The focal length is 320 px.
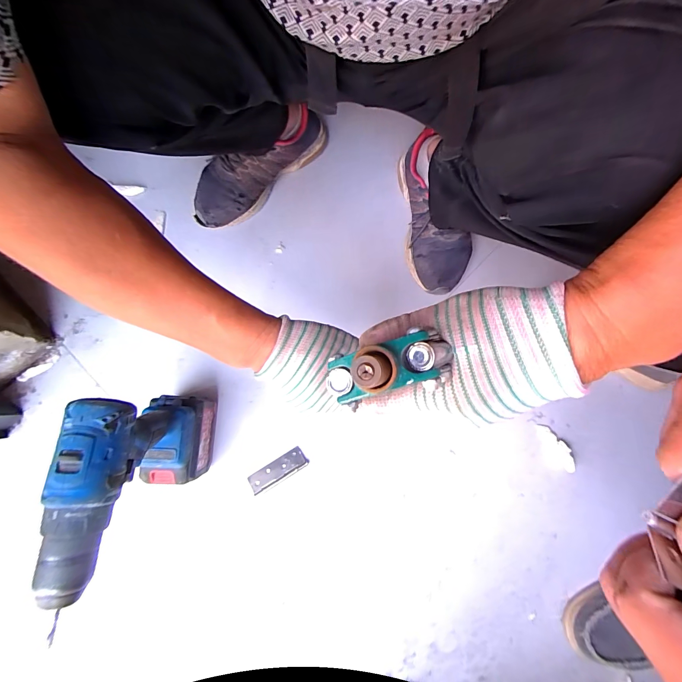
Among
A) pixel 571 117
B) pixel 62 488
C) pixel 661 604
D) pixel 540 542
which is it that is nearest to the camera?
pixel 661 604

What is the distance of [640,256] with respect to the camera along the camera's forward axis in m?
0.16

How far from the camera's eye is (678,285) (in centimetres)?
15.3

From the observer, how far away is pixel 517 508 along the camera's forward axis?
0.52 m

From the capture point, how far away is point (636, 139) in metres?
0.19

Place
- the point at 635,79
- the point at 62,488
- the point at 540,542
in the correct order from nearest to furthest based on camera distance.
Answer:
the point at 635,79
the point at 62,488
the point at 540,542

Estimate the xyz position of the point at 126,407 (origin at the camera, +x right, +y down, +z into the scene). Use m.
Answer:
(-0.193, 0.060, 0.293)

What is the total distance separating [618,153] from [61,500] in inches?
18.07

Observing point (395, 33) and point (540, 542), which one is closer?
point (395, 33)

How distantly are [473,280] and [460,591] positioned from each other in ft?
1.65

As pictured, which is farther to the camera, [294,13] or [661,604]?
[294,13]

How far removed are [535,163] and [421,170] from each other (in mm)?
315

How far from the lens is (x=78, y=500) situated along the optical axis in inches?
10.06

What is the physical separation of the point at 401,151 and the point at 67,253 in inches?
23.06

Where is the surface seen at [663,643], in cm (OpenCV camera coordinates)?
(15.2, 14.2, 15.3)

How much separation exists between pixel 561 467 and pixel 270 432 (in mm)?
476

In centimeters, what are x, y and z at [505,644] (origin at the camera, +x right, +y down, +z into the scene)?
(24.1, 44.6, 47.7)

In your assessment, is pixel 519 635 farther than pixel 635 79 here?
Yes

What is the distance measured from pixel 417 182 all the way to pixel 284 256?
10.07 inches

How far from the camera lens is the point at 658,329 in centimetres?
16.2

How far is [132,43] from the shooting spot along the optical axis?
0.23 meters

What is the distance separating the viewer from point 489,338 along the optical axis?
0.19m

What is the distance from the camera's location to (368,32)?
0.26 m
